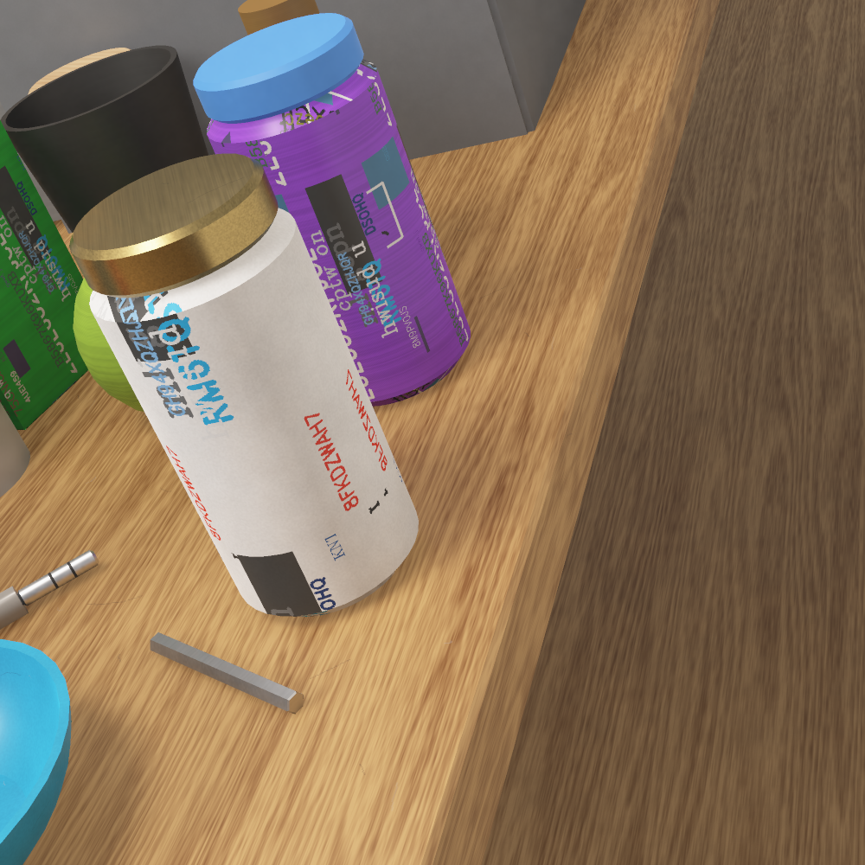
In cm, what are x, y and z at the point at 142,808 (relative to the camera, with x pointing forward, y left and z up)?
(38.2, 8.2, -10.6)

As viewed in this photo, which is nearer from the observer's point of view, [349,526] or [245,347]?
[245,347]

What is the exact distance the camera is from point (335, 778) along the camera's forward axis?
367 millimetres

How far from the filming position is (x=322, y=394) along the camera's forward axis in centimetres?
39.0

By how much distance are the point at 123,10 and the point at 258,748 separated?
464 mm

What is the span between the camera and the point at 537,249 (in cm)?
58.9

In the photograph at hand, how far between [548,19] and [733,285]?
129.6 centimetres

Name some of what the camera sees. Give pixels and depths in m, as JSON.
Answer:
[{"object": "plug", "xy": [42, 587], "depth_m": 0.480}]

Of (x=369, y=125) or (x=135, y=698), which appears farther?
(x=369, y=125)

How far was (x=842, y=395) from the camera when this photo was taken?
1695mm

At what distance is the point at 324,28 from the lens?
46.8 centimetres

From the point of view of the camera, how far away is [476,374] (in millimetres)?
519

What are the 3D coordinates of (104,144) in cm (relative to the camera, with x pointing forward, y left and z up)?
(58.8, 14.3, 12.5)

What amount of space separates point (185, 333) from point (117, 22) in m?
0.411

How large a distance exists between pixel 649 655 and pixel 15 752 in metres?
1.096

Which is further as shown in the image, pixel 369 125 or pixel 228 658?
pixel 369 125

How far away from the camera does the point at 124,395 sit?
541mm

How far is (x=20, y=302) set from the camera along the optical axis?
0.601 m
